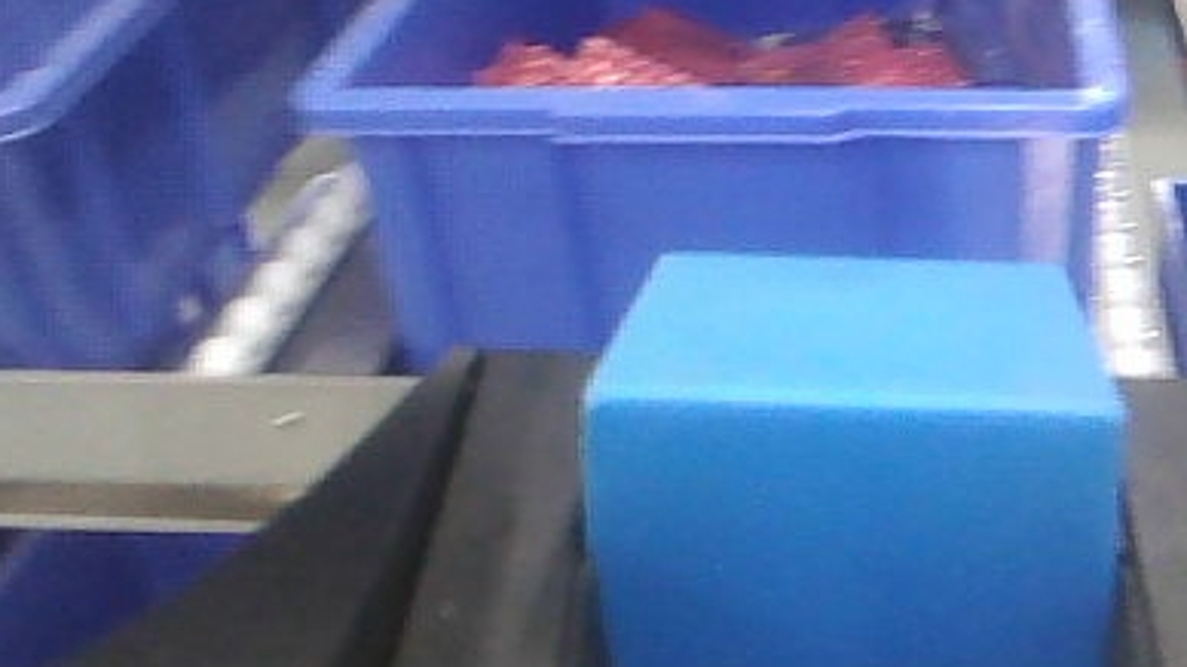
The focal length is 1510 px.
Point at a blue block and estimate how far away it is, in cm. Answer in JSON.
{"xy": [855, 460], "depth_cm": 9.3}
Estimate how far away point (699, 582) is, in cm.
9.7
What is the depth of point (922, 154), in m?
0.63
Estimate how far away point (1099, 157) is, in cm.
63.1
